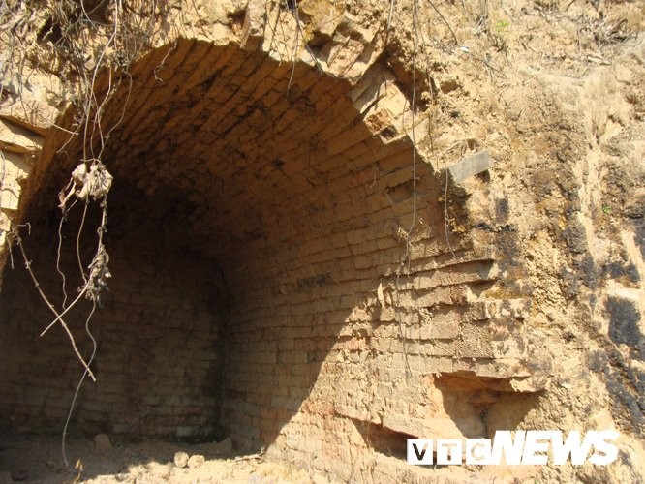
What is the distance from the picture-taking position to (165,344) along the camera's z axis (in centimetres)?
669

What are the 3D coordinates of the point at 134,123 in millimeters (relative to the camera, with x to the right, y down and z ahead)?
(-1398, -880, 4234)

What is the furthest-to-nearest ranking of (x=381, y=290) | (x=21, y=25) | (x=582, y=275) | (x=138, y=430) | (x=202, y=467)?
(x=138, y=430) → (x=202, y=467) → (x=381, y=290) → (x=582, y=275) → (x=21, y=25)

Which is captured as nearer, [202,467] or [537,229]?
[537,229]

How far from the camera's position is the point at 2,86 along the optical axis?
9.27ft

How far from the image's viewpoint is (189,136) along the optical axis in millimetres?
4535

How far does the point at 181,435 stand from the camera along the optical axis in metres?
6.50

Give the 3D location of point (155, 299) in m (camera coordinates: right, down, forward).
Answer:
(-1.97, 0.68, 6.71)

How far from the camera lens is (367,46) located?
369cm

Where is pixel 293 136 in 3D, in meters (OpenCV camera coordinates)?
(-0.21, -0.80, 4.29)

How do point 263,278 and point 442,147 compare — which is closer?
point 442,147

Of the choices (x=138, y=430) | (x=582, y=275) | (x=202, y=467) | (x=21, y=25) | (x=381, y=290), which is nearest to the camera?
(x=21, y=25)

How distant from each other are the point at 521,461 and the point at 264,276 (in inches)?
123

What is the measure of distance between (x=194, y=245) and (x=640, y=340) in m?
4.69

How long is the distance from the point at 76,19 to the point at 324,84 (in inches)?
59.9

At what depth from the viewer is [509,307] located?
3490 mm

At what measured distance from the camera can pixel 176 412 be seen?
655 centimetres

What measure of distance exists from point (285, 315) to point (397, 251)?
1734mm

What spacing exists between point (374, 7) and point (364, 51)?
28cm

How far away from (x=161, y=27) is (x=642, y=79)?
11.1ft

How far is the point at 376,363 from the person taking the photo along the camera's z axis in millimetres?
4223

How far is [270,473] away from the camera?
478cm

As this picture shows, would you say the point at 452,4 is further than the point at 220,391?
No
